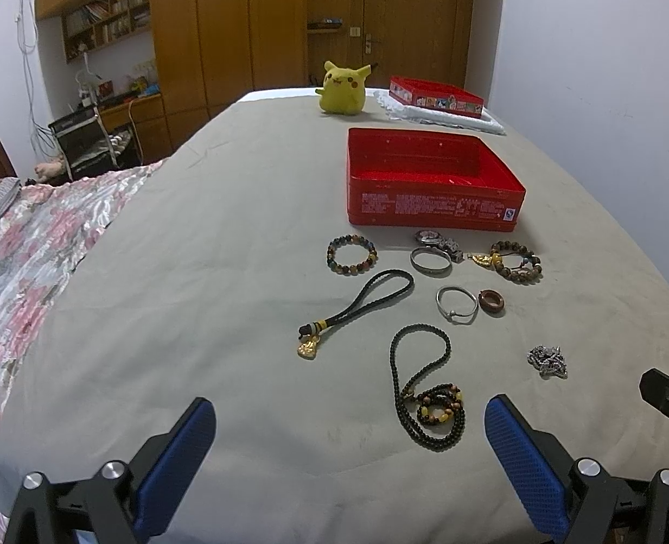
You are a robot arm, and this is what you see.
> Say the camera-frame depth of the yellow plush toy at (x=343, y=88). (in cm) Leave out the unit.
80.9
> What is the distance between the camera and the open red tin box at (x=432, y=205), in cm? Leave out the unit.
41.9
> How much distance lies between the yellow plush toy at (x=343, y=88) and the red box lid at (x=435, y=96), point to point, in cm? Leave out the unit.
27.4
